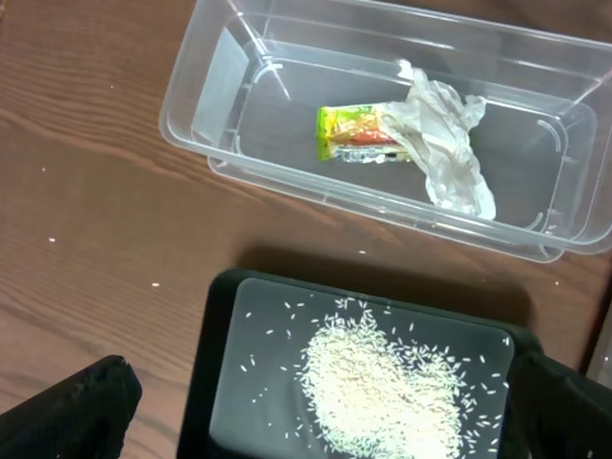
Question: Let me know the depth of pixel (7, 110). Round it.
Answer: 47 centimeters

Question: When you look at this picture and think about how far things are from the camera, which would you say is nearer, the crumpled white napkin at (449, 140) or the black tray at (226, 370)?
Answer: the crumpled white napkin

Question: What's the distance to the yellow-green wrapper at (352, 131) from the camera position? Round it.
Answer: 35 centimeters

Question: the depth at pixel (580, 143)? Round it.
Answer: 33 centimeters

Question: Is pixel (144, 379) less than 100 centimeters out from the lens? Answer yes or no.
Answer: yes

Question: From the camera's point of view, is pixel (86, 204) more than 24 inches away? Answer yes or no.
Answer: no

